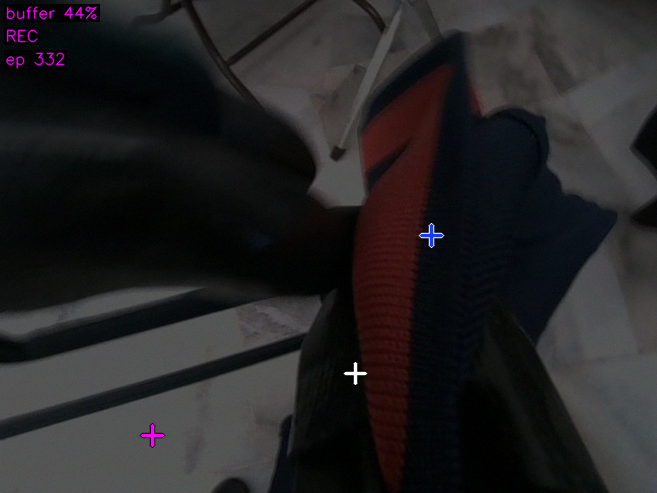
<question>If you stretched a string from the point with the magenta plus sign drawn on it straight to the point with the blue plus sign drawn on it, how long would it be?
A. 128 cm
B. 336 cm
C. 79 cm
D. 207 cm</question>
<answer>C. 79 cm</answer>
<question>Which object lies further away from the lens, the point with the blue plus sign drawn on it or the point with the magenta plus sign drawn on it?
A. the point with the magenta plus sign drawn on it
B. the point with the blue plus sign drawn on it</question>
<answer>A. the point with the magenta plus sign drawn on it</answer>
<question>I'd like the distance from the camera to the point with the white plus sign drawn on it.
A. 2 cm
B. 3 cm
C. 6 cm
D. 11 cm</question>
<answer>C. 6 cm</answer>
